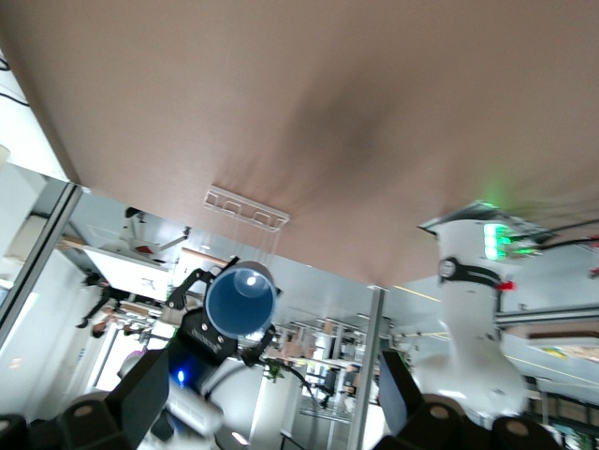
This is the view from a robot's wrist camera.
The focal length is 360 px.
[request] From the spot at <29, 127>, how far is the spot at <453, 352>, in centimetres? Leave out the unit.
[reply] 112.7
[request] Measured from the camera, is the spot at <29, 127> farther than the spot at <68, 435>?
[reply] Yes
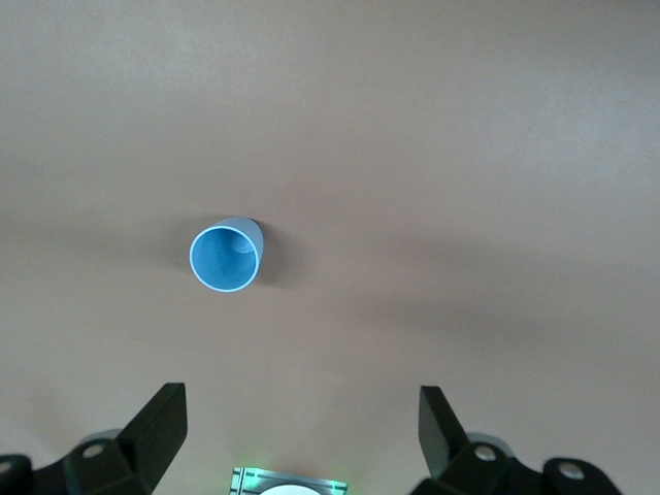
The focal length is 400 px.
[request] From the spot at <496, 67>, how far is the spot at <365, 107>, in centimetres? Leave out the unit.
[reply] 16.7
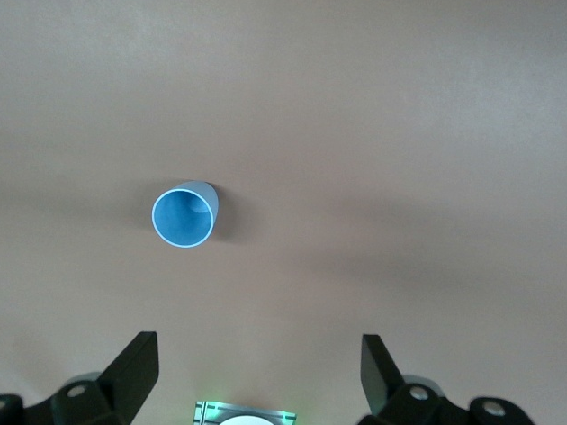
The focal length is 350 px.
[request] From the spot at <145, 76>, how far is the spot at <54, 127>, in centimetres? Leave out the unit.
[reply] 15.6
